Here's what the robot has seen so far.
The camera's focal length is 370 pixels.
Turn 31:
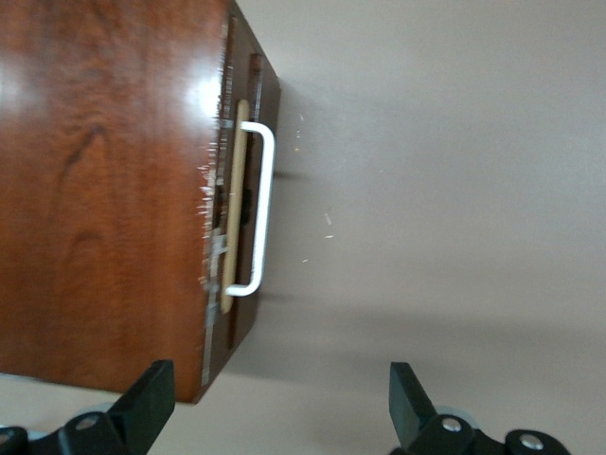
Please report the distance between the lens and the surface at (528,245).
47.6 cm
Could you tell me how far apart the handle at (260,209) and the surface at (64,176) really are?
16.7 cm
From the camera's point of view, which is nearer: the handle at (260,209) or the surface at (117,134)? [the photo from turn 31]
the surface at (117,134)
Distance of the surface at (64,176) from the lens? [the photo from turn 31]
30.7 cm
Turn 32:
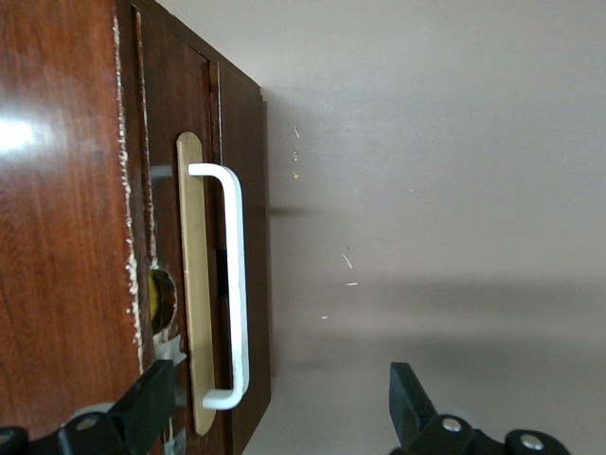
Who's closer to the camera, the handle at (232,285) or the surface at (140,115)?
the surface at (140,115)
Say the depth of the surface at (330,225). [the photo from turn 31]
49.8 cm
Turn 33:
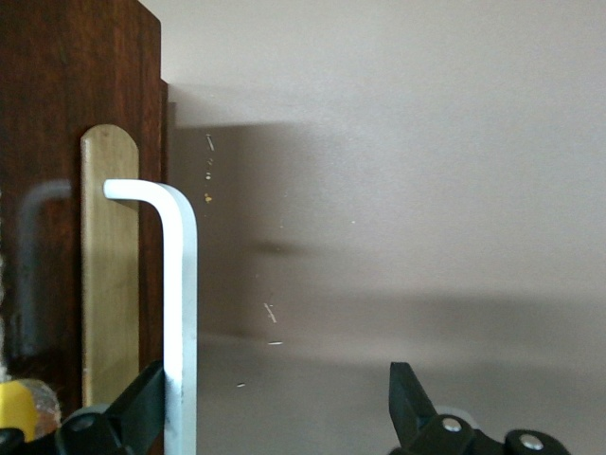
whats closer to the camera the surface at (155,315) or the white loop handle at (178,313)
the white loop handle at (178,313)
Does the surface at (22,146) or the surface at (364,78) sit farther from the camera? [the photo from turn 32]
the surface at (364,78)
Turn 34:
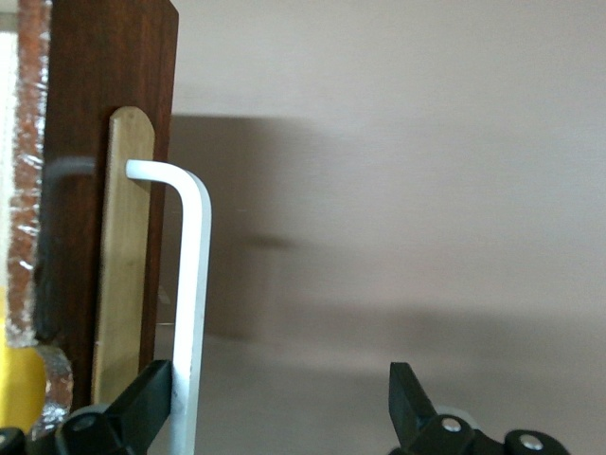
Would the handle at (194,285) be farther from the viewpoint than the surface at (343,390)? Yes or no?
no
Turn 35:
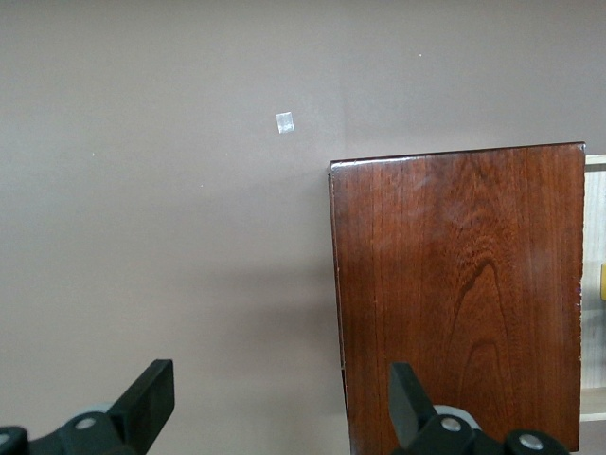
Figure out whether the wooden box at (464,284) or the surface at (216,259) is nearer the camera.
the wooden box at (464,284)
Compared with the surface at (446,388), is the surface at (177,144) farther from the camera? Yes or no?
yes
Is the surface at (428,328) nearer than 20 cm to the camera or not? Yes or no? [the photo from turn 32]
no
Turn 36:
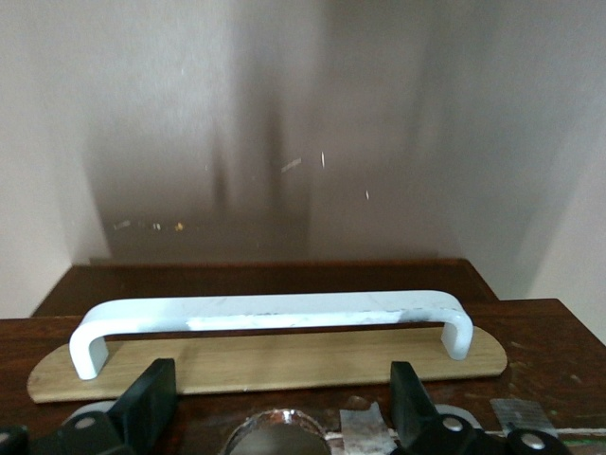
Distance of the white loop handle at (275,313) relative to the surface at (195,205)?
16.5 cm
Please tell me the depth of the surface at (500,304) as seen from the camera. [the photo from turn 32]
35.0 cm
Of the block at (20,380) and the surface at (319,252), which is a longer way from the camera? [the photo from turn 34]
the surface at (319,252)
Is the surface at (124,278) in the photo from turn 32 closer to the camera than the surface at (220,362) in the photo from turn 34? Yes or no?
yes
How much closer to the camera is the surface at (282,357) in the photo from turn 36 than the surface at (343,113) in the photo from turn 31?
31.5 cm
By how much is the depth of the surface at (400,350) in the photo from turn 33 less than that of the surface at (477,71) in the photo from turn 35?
28.8 cm
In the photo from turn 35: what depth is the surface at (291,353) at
62.0 cm
